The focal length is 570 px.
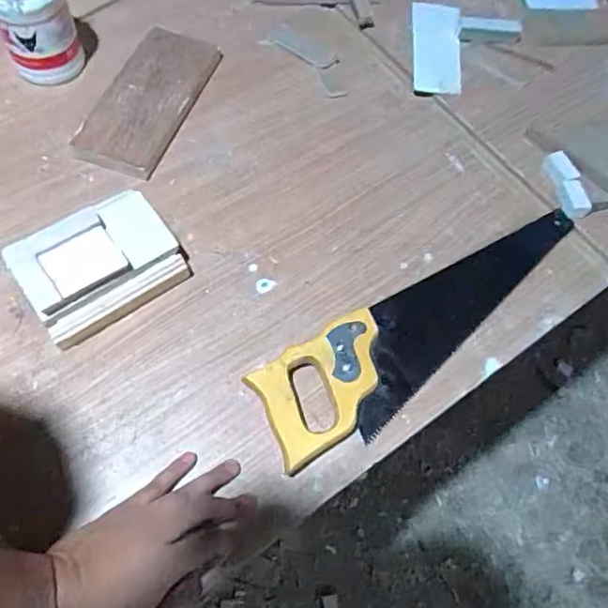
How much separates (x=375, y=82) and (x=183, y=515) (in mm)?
558

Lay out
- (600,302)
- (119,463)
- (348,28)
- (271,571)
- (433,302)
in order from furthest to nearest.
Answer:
(600,302)
(271,571)
(348,28)
(433,302)
(119,463)

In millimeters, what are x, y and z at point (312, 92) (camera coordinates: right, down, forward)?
(11, -262, 700)

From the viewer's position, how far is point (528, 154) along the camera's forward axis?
26.46 inches

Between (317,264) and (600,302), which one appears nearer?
(317,264)

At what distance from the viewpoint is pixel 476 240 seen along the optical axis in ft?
2.008

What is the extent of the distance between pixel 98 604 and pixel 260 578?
78.3cm

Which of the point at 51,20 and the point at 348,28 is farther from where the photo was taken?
the point at 348,28

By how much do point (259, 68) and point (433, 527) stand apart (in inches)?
37.26

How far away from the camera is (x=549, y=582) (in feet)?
3.690

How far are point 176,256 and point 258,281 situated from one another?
8.5 centimetres

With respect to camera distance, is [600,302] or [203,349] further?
[600,302]

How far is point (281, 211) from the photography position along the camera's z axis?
62.0 cm

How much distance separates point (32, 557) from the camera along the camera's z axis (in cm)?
39.4

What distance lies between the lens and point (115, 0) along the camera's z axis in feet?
2.394

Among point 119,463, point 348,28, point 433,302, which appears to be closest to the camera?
point 119,463

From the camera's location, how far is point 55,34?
24.03 inches

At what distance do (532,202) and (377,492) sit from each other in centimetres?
75.4

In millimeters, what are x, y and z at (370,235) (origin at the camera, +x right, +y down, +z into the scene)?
(72, -74, 613)

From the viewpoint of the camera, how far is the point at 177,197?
0.606 meters

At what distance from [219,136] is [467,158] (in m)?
0.293

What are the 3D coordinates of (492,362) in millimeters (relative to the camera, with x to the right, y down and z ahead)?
(182, 57, 546)

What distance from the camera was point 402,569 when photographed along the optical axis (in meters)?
1.137
